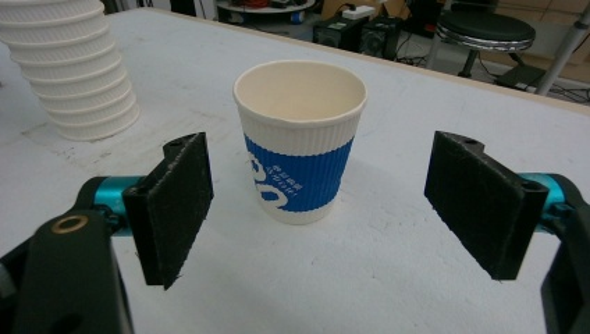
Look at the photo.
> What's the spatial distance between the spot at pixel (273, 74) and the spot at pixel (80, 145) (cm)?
20.4 centimetres
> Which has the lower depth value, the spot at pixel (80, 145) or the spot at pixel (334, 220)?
the spot at pixel (334, 220)
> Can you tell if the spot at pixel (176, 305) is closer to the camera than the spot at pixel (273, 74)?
yes
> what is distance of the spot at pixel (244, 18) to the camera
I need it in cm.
288.3 centimetres
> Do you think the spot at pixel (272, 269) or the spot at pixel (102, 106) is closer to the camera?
the spot at pixel (272, 269)
